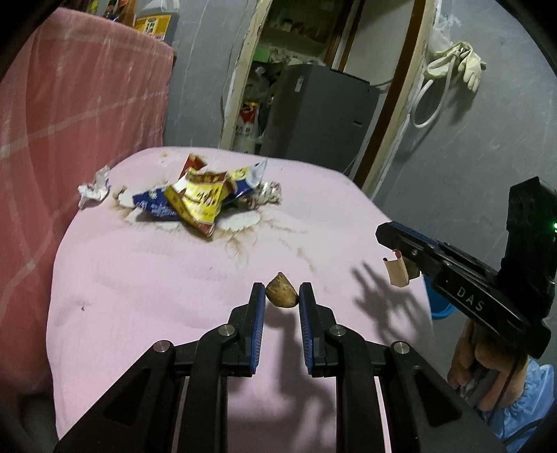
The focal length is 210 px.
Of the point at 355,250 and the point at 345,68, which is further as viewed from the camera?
the point at 345,68

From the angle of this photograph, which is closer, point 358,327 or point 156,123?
point 358,327

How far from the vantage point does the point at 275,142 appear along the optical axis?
1302mm

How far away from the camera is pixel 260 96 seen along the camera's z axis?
1437 mm

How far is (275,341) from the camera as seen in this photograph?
0.429ft

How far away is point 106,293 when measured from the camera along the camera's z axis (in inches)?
4.49

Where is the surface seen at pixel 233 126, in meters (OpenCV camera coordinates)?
(-0.165, -0.385, 0.681)

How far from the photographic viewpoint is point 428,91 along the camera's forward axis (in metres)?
0.63

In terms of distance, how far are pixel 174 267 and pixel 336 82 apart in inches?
47.96

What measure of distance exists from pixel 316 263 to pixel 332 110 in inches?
44.90

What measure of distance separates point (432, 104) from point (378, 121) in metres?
0.31

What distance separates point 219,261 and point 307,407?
0.416 feet

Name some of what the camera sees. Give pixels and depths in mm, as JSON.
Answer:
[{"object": "small brown nut-like scrap", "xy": [282, 294], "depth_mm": 119}, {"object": "pink worktop", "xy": [146, 300], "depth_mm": 125}]

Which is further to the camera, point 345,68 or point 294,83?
point 345,68

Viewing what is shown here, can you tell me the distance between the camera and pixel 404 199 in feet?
3.00

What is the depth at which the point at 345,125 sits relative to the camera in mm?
1117

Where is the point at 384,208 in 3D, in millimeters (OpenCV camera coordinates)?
(565, -138, 1044)

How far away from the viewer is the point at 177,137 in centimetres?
63.2
